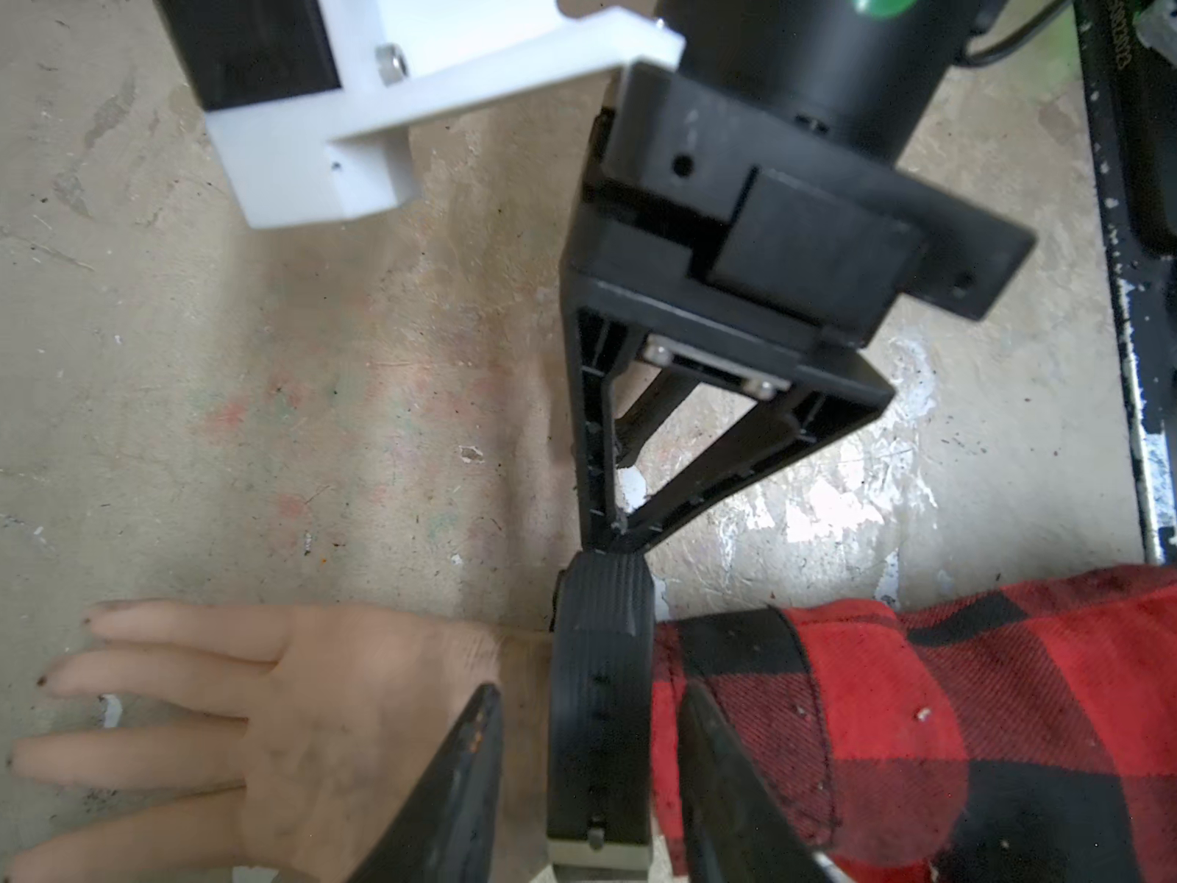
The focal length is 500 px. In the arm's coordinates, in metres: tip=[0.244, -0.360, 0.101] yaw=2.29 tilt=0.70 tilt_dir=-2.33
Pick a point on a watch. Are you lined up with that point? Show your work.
Watch: pixel (600, 689)
Going straight down, the gripper lands at: (599, 697)
Error right in the image ≈ 0.001 m
Error up in the image ≈ 0.002 m
Image right, in the arm's axes = (cos(yaw), sin(yaw)) = (cos(2.29), sin(2.29)) = (-0.659, 0.752)
Image up, in the arm's axes = (-sin(yaw), cos(yaw)) = (-0.752, -0.659)
Move = error right · image right + error up · image up = 0.001 · (-0.659, 0.752) + 0.002 · (-0.752, -0.659) = (-0.002, -0.001) m
Goal = tip + move = (0.244, -0.360) + (-0.002, -0.001) = (0.242, -0.361) m
Distance to move = √((-0.002)² + (-0.001)²) = 0.002 m
Lined up (within 0.02 m)? 0.002 < 0.02, so yes
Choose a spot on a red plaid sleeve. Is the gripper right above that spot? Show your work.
Red plaid sleeve: pixel (964, 725)
Going straight down, the gripper lands at: (599, 697)
Error right in the image ≈ 0.092 m
Error up in the image ≈ -0.013 m
Image right, in the arm's axes = (cos(yaw), sin(yaw)) = (cos(2.29), sin(2.29)) = (-0.659, 0.752)
Image up, in the arm's axes = (-sin(yaw), cos(yaw)) = (-0.752, -0.659)
Move = error right · image right + error up · image up = 0.092 · (-0.659, 0.752) + (-0.013) · (-0.752, -0.659) = (-0.051, 0.078) m
Goal = tip + move = (0.244, -0.360) + (-0.051, 0.078) = (0.193, -0.282) m
Distance to move = √((-0.051)² + 0.078²) = 0.093 m
Lined up (within 0.02 m)? 0.093 ≥ 0.02, so no
